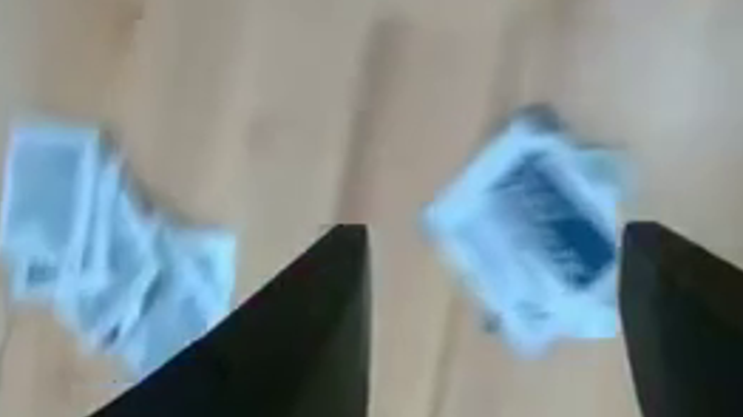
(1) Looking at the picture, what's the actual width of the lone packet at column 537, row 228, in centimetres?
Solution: 5.3
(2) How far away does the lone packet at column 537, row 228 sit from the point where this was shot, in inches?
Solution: 9.8
